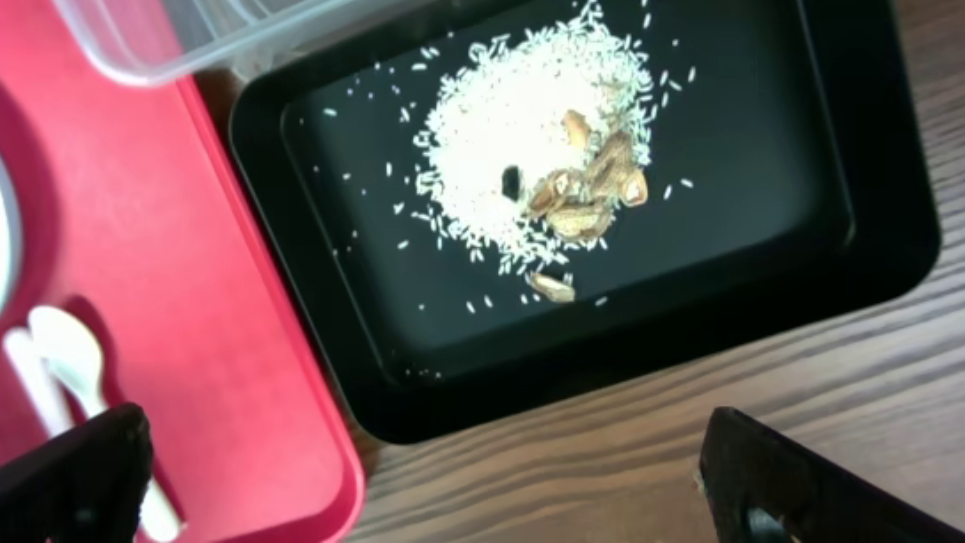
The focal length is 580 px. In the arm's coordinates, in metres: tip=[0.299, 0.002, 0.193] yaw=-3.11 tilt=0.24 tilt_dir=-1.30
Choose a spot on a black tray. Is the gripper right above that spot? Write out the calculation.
Black tray: pixel (799, 235)
Spot straight below the gripper: (450, 214)
Gap right in the image: about 0.171 m
Gap up in the image: about -0.007 m
Image right, in the arm's axes = (cos(yaw), sin(yaw)) = (cos(-3.11), sin(-3.11)) = (-1.000, -0.032)
Image up, in the arm's axes = (-sin(yaw), cos(yaw)) = (0.032, -1.000)
Move = gap right * image right + gap up * image up = 0.171 * (-1.000, -0.032) + (-0.007) * (0.032, -1.000) = (-0.171, 0.002) m
Goal = tip + move = (0.299, 0.002) + (-0.171, 0.002) = (0.128, 0.004) m
Distance to move = sqrt((-0.171)^2 + 0.002^2) = 0.171 m
Lined up (within 0.02 m)? 0.171 >= 0.02, so no
